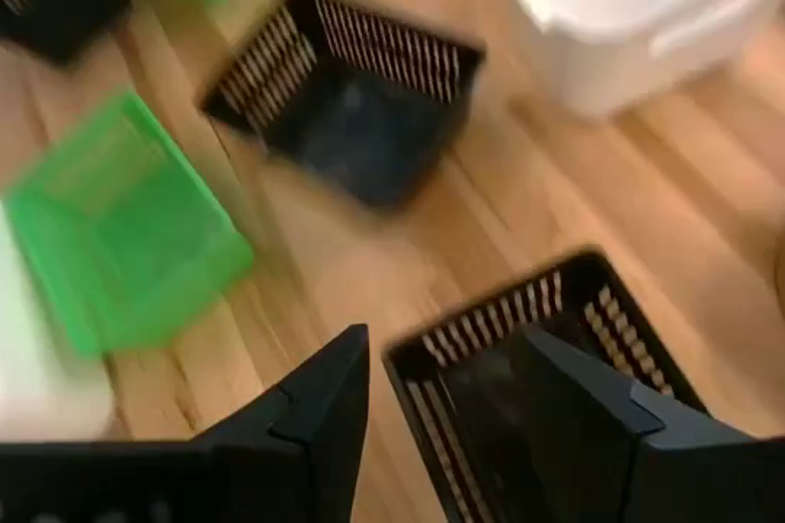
What's the fingertip-to-target distance if the target is the green basket at (135,249), in centimeters? Round it. Digits only.

31

Does the end effector need a leftward or rightward shift to align with the black basket at (342,86)?

left

what's the side-to-side gap from the fingers to the white basket at (611,48)
Give it in centimeters. Round it. Digits only. Use signs: + is right.

9

Along the gripper's forward direction, how far do the fingertips have left to the black basket at (342,86), in centimeters? Round it. Digits only.

27

How far does the white basket at (611,48) lie from the point of view of this shot, in centimeters? Round it. Digits only.

23

